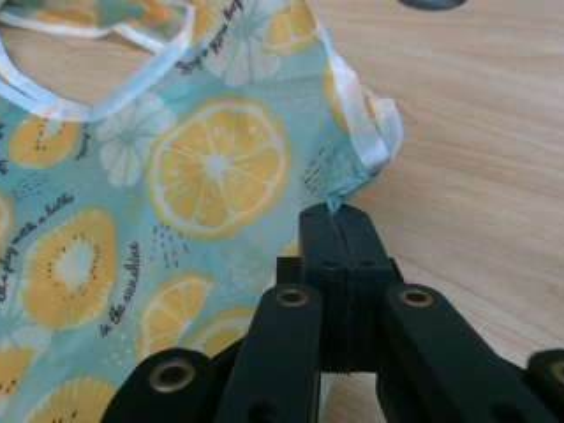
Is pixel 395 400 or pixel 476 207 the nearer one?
pixel 395 400

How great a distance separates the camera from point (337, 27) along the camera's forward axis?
0.204m

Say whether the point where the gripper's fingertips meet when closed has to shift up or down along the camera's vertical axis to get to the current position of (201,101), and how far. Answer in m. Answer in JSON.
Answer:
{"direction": "up", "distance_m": 0.060}

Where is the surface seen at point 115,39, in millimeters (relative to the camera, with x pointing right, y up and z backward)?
(-94, 98, -220)

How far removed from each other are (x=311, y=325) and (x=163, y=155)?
5.37 inches

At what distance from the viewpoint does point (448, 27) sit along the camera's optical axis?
19.5 cm

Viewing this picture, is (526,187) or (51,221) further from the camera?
(51,221)

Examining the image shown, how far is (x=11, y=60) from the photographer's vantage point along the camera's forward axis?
223 millimetres

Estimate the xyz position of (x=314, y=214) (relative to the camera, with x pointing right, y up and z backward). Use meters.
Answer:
(0.010, -0.001, -0.113)

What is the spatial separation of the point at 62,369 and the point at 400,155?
0.150 meters

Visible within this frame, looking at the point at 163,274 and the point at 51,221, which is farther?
the point at 51,221

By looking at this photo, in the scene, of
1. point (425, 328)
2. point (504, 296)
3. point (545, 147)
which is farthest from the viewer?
point (545, 147)

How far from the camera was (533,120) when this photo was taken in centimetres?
16.5

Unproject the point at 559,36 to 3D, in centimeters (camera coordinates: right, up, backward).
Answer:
(13.9, 8.8, -18.4)

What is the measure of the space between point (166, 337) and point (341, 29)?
0.173 meters

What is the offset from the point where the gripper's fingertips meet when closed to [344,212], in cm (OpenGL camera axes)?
(0.6, 0.6, -0.5)

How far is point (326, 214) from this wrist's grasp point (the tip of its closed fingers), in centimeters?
0.6

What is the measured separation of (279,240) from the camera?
147 millimetres

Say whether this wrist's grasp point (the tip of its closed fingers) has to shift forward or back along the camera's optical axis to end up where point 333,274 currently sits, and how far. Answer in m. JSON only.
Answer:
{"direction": "back", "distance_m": 0.031}

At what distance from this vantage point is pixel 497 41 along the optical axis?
0.615 ft

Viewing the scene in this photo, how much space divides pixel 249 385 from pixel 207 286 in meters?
0.096

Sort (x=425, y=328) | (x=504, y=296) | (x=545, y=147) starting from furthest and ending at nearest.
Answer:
1. (x=545, y=147)
2. (x=504, y=296)
3. (x=425, y=328)

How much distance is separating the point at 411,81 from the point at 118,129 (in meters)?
0.144

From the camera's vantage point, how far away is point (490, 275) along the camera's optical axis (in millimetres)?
138

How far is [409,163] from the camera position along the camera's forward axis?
0.533ft

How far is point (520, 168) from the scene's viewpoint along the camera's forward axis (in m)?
0.156

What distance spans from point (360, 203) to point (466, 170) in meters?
0.047
